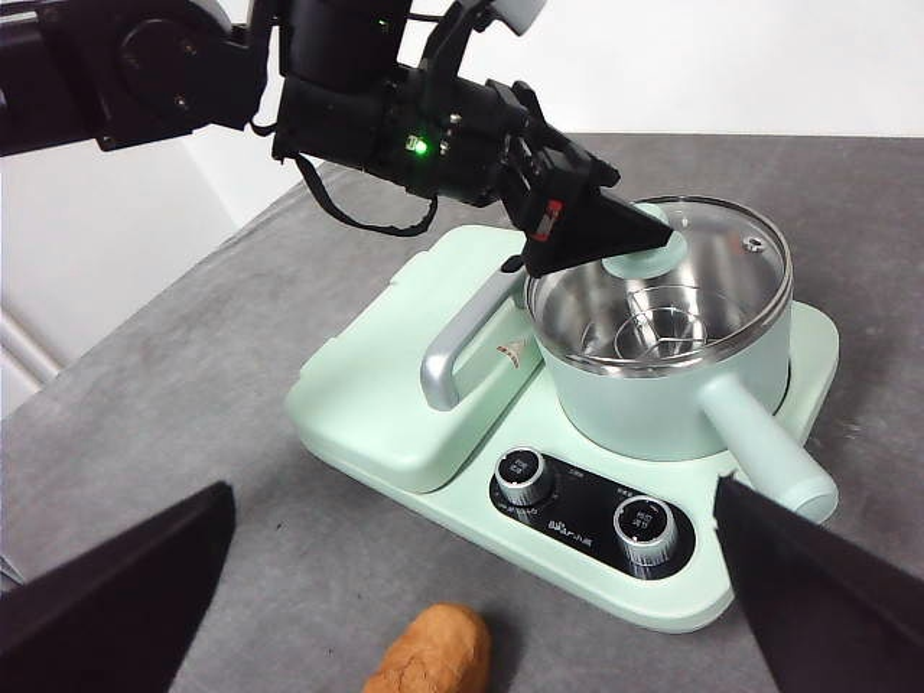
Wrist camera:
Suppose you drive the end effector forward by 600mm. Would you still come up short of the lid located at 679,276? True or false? False
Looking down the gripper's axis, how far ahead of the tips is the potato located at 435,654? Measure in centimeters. 18.0cm
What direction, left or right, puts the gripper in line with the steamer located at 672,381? Right
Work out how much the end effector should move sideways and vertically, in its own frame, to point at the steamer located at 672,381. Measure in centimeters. Right by 10.7cm, then down by 7.5cm
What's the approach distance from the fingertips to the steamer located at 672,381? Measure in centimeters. 21.8cm
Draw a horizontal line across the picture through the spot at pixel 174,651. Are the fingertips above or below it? Above
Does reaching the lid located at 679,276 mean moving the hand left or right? Right
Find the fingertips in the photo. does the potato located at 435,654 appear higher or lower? Lower
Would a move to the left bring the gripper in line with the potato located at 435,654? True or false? True
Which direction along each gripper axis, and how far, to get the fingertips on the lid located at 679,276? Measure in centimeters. Right by 12.6cm, then down by 3.4cm, then forward by 28.4cm
